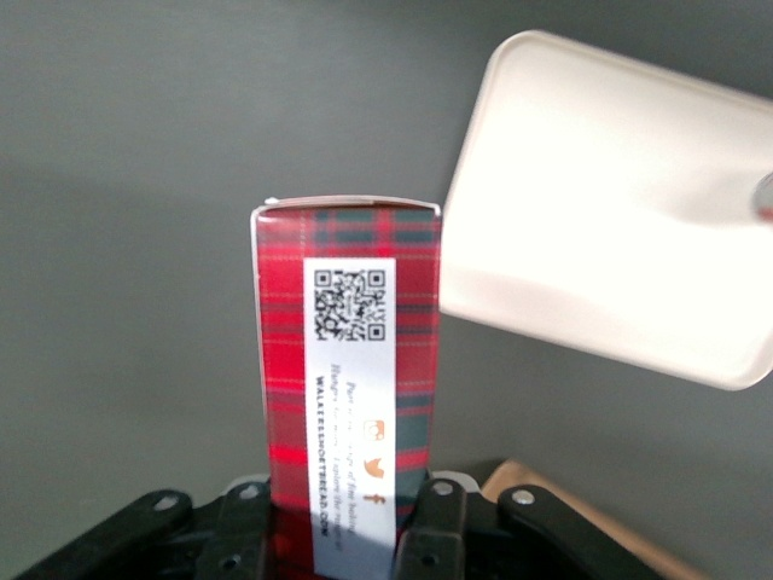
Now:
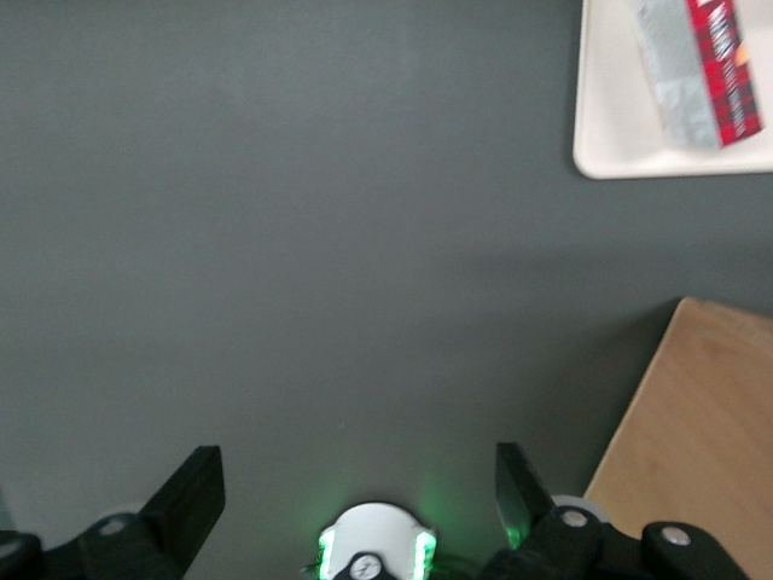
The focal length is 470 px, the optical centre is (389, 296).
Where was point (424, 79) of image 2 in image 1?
[276, 138]
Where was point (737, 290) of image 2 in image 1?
[558, 469]
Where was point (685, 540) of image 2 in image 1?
on the gripper
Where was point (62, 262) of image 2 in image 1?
out of view
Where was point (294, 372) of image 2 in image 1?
[36, 429]
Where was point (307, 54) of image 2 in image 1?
[139, 59]
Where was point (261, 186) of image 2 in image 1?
[43, 196]
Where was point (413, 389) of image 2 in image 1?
[183, 485]
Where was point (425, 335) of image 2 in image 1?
[211, 428]
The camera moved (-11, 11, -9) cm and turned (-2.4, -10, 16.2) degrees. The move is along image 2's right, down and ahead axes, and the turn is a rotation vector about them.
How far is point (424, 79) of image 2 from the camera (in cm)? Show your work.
Same point in image 1: (276, 138)
Lens distortion: small
Without the rotation = (276, 138) rotated by (2.4, 10, -16.2) degrees = (317, 148)
Parallax in x = 317 - 424 = -107 px
Pixels from centre = 317 - 389 = -72 px
Depth = (focal length * move right - pixels from centre * move ahead) / parallax = (470 * (-11) - (-72) * (-9)) / (-107) = (-5170 - 648) / (-107) = -5818 / (-107) = 54.4 cm
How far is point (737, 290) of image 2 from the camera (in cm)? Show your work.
Same point in image 1: (558, 469)
Lens distortion: small
Without the rotation = (558, 469) rotated by (2.4, 10, -16.2) degrees = (698, 392)
Parallax in y = 392 - 290 = 102 px
Pixels from centre = 392 - 296 = 96 px
Depth = (focal length * move down - pixels from centre * move ahead) / parallax = (470 * 11 - 96 * (-9)) / 102 = (5170 - (-864)) / 102 = 6034 / 102 = 59.2 cm
